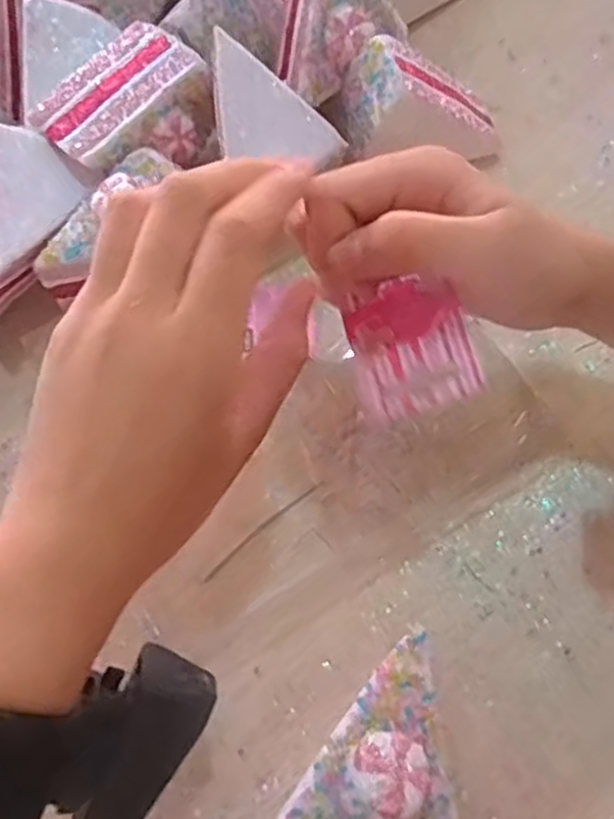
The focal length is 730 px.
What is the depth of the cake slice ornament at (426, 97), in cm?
40.0
